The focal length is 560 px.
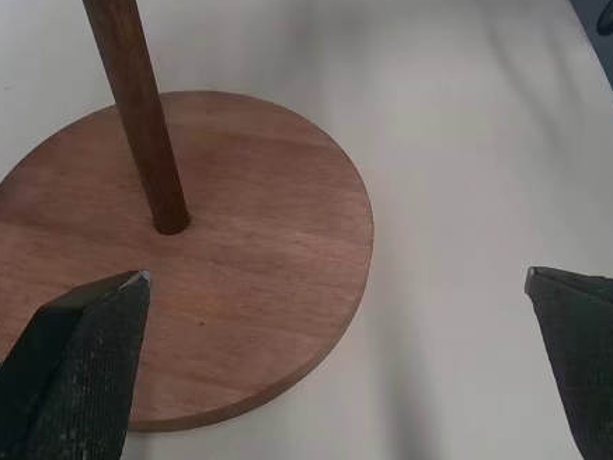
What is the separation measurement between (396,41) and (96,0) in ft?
0.59

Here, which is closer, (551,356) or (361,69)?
(551,356)

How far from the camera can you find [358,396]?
0.17 m

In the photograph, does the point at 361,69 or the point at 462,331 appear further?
the point at 361,69

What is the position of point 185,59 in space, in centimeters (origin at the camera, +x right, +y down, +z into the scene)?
(-5.8, -8.2, 26.7)

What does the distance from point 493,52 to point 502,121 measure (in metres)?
0.05

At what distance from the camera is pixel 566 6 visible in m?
0.29

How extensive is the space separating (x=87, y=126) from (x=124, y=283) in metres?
0.15

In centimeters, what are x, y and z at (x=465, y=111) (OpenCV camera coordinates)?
(6.9, -5.2, 24.3)

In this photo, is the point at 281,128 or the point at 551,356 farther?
the point at 281,128

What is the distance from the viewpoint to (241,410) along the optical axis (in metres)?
0.16

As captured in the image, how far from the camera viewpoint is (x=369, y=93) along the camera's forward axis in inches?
9.85

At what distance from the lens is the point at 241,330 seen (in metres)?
0.17

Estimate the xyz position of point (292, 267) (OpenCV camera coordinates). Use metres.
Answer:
(-0.005, 0.012, 0.183)

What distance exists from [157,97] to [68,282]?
0.234ft

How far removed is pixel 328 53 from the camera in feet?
0.88

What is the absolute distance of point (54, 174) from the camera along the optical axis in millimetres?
210

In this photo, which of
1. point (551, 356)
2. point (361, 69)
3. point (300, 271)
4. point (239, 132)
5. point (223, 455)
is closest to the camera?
point (551, 356)

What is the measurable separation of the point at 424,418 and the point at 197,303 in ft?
0.25

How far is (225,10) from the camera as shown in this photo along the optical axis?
0.29m

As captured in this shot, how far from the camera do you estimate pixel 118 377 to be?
85 mm

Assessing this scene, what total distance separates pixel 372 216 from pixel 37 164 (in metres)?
0.13

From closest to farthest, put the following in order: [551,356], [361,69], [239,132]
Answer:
[551,356]
[239,132]
[361,69]
